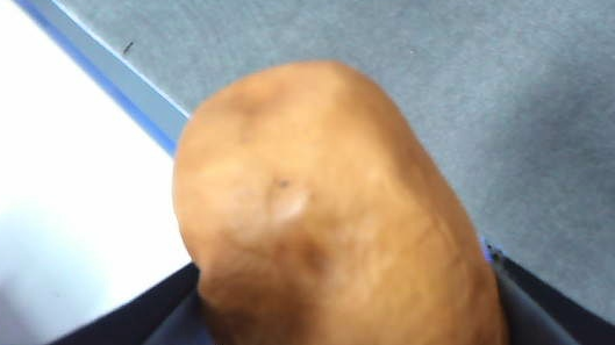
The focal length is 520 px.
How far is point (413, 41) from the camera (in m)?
0.28
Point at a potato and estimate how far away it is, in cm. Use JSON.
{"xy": [337, 251], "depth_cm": 8.4}
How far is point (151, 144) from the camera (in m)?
0.31
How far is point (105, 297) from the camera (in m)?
0.31
